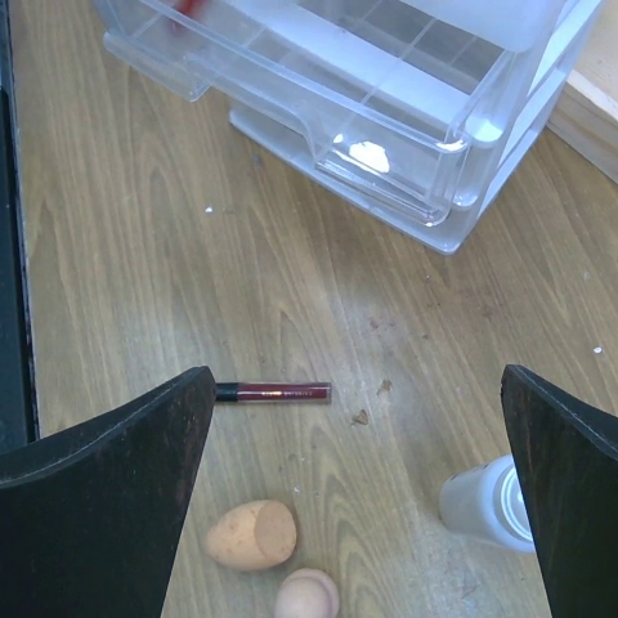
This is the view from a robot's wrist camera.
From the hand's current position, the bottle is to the right.
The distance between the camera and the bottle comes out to 22.8 cm.
